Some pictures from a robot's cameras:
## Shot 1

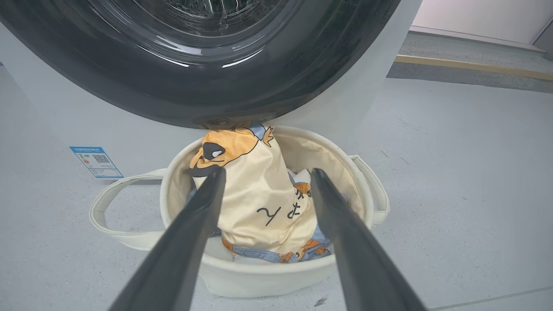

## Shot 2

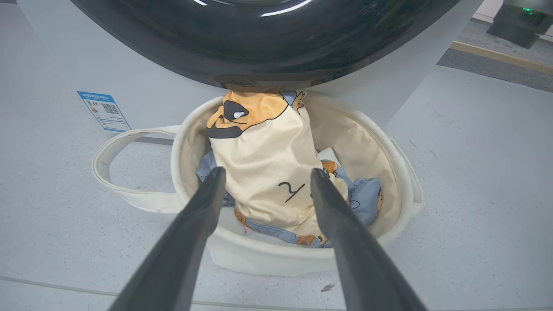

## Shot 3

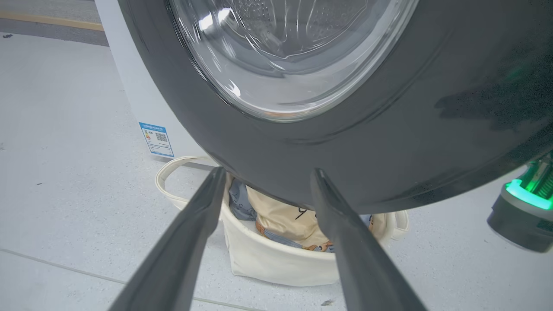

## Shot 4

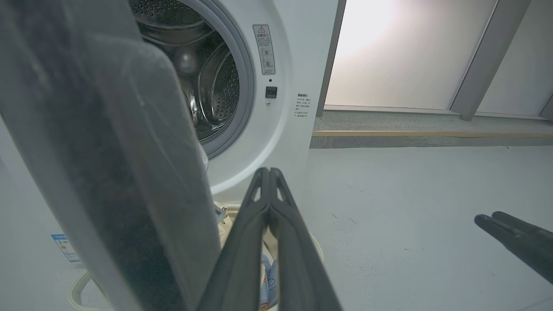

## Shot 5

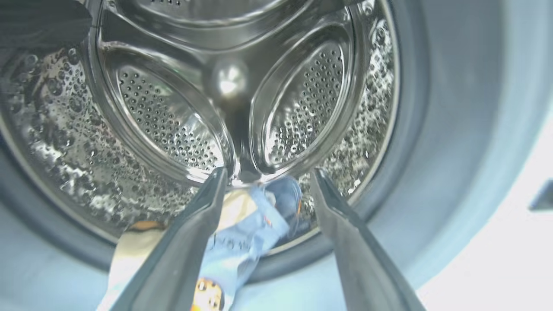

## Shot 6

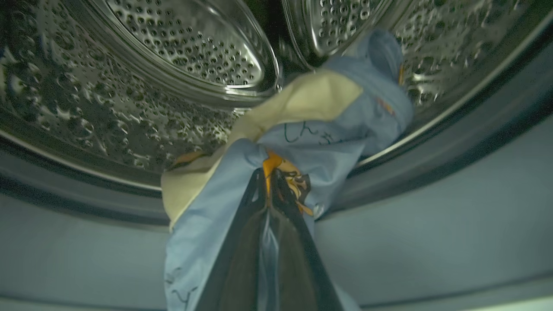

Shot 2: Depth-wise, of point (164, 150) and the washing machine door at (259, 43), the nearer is the washing machine door at (259, 43).
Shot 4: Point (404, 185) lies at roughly 102 centimeters from the camera.
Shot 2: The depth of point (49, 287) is 31 centimeters.
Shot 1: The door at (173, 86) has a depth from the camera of 30 centimeters.
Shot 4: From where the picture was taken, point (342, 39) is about 133 centimeters away.
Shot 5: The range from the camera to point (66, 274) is 16 centimeters.
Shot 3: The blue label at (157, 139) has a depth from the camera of 54 centimeters.
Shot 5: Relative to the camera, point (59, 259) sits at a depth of 16 centimeters.
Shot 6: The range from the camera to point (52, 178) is 13 centimeters.
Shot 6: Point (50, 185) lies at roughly 13 centimeters from the camera.
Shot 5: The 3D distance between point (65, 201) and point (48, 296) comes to 9 centimeters.
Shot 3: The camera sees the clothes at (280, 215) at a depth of 35 centimeters.
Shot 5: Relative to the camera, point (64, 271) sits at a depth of 16 centimeters.
